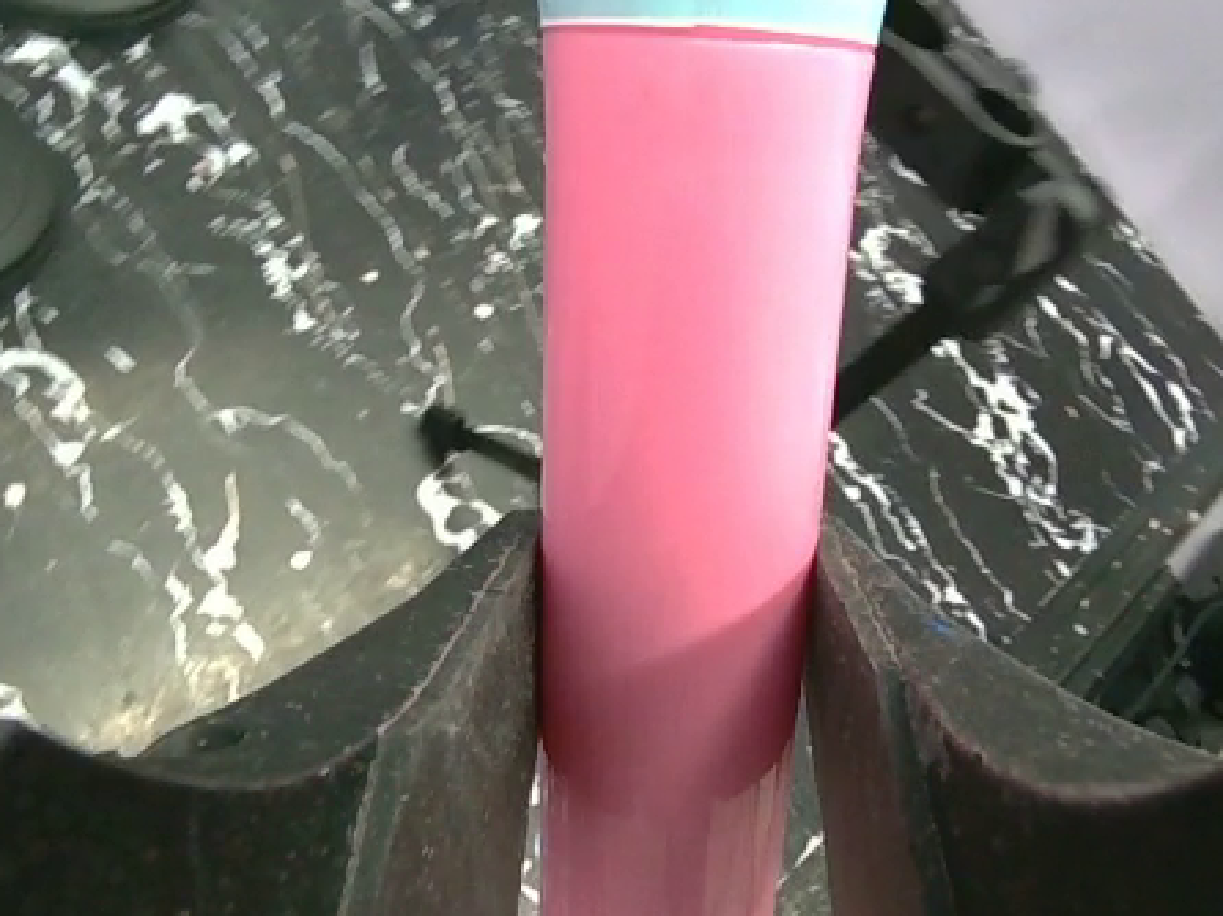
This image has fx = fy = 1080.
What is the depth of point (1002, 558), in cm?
54.7
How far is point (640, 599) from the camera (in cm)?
11.8
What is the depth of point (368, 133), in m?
0.47
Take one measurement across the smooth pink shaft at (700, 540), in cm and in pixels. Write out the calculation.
Actual span ≈ 3.1 cm
Edge pixels: (543, 539), (815, 541)
Span in the image = √((815 - 543)² + (541 - 539)²) = 272 px
